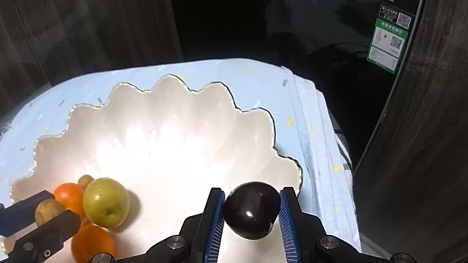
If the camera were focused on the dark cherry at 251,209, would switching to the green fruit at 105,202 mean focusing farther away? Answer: yes
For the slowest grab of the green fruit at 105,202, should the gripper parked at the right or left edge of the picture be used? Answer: right
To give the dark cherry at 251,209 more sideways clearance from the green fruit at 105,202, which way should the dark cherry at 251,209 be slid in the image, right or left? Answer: right
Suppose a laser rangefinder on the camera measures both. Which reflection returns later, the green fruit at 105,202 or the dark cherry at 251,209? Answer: the green fruit
